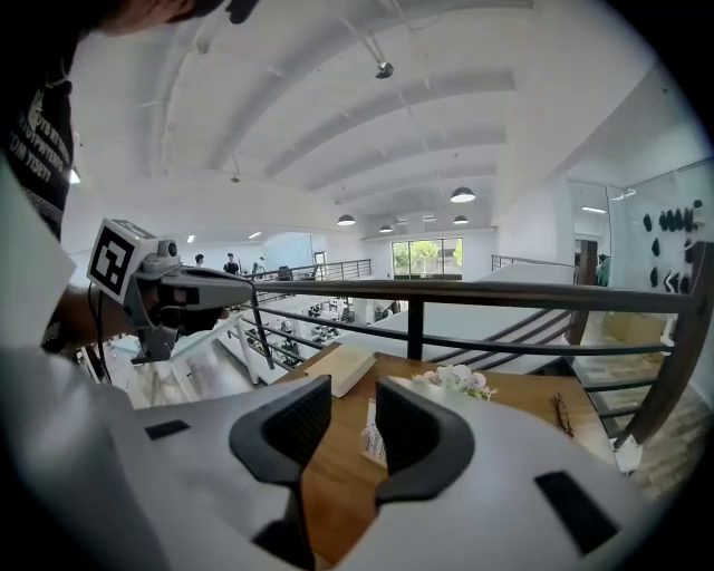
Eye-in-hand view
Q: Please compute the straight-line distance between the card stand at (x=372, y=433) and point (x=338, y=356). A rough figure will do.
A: Around 1 ft.
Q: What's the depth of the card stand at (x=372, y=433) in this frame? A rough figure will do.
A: It's roughly 1 ft from the lens.
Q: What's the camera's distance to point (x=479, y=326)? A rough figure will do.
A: 5 ft, roughly.
